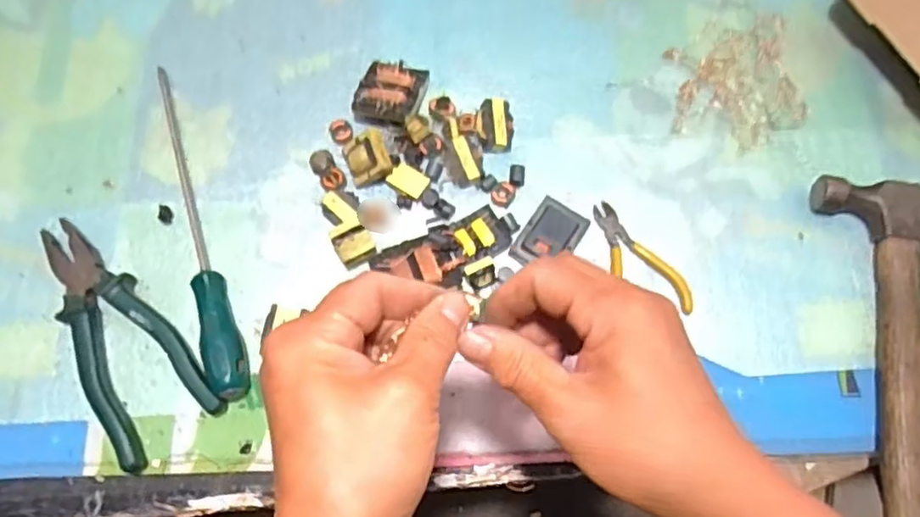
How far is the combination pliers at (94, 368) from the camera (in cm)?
47.8
